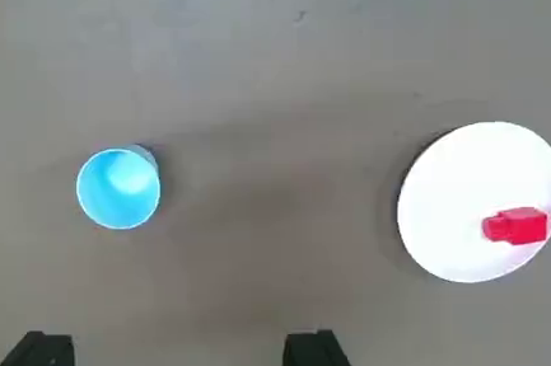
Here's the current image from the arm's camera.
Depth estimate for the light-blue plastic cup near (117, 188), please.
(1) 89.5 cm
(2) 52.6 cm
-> (2) 52.6 cm
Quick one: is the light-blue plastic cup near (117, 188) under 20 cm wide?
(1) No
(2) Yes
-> (2) Yes
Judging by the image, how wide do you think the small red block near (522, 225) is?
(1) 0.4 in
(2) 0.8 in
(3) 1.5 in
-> (3) 1.5 in
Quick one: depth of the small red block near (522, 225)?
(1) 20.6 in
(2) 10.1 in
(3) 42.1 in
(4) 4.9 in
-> (1) 20.6 in
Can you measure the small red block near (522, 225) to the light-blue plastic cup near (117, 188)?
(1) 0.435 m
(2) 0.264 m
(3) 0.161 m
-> (1) 0.435 m
